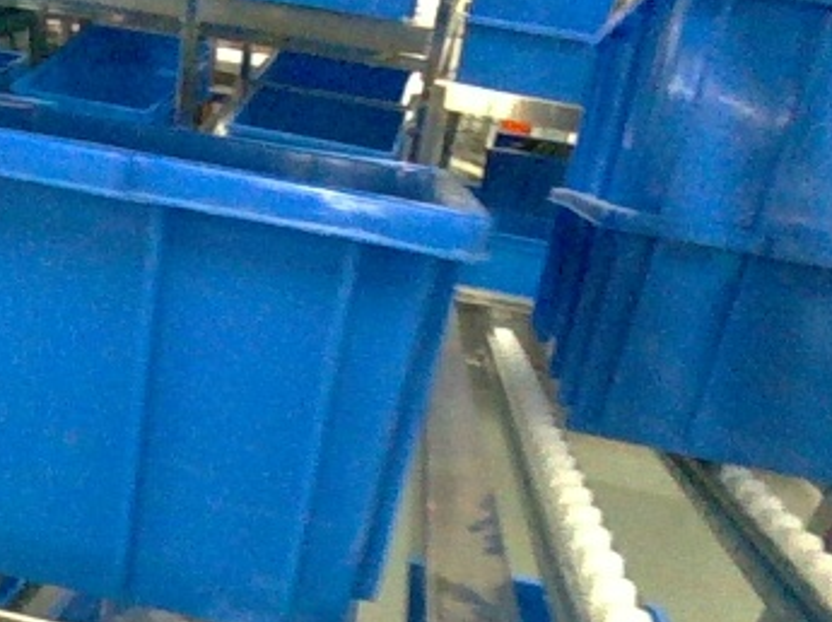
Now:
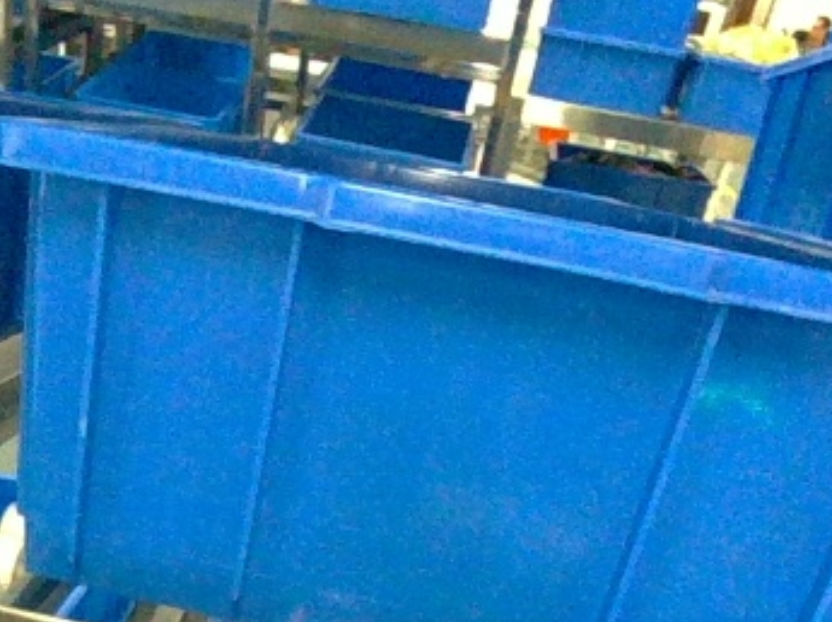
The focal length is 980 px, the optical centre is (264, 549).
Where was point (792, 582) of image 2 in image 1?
[291, 480]
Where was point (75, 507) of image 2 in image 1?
out of view
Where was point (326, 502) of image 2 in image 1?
out of view
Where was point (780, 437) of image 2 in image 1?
[249, 337]
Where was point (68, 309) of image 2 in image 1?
out of view
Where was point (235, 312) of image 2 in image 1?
out of view
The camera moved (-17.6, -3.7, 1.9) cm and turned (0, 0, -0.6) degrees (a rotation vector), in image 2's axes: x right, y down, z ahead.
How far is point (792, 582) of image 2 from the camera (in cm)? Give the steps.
In image 1: (291, 480)
Lens distortion: small
With the camera's turn undone = (291, 480) rotated by (0, 0, 0.6) degrees = (292, 480)
Parallax in x = 292 − 792 = -500 px
Pixels from centre = 292 − 264 = 28 px
Depth = (focal length × move right − pixels from centre × move ahead) ÷ parallax = (980 × (-17.6) − 28 × 1.9) ÷ (-500) = (-17248 − 53.2) ÷ (-500) = -17301.2 ÷ (-500) = 34.6 cm
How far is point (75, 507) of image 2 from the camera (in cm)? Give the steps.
In image 1: out of view, so can't triangulate
Depth by eye ≈ 37.4 cm
